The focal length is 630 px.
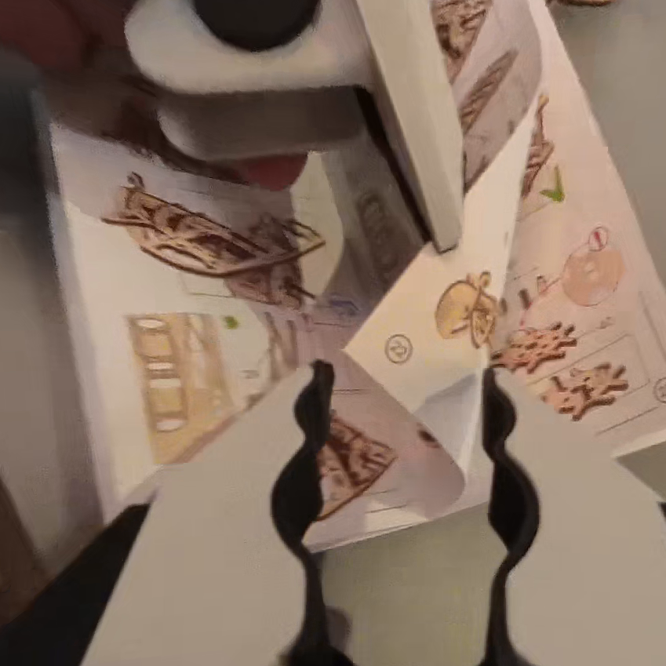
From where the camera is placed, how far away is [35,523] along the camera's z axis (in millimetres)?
171

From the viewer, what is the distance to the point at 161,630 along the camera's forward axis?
0.238 feet

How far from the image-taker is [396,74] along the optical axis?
0.137 meters

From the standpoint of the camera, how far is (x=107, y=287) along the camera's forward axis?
189mm

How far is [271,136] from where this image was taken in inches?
6.62

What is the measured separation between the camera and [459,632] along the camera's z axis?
177mm

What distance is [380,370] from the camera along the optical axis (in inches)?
5.47
